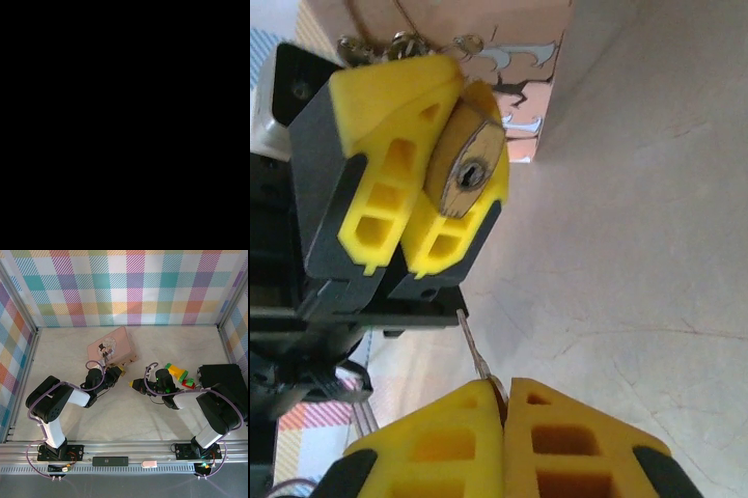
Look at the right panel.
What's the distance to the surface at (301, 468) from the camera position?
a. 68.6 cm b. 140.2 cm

a.

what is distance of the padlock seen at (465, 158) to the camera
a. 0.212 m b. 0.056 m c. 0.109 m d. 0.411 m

c.

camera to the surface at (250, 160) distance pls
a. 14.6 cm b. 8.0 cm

a.

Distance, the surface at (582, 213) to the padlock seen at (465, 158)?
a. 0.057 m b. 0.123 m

b.

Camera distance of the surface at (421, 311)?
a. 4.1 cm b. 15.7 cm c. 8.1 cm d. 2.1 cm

b.

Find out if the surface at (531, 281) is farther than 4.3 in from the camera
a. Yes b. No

a.

